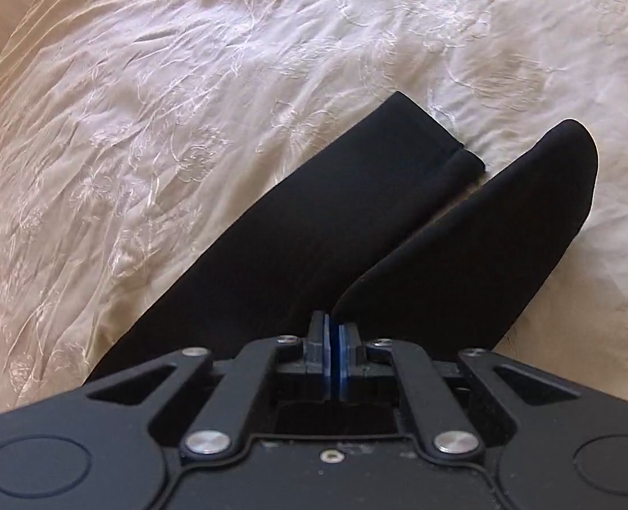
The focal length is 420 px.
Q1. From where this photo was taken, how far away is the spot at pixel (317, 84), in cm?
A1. 31.5cm.

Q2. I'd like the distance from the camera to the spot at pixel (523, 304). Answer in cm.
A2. 18.8cm.

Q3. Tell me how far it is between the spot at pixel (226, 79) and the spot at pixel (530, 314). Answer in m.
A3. 0.330m.

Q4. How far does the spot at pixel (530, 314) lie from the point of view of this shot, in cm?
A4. 19.9cm.

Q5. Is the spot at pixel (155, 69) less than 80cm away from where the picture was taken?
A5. Yes.

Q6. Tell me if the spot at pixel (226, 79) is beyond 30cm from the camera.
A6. Yes.

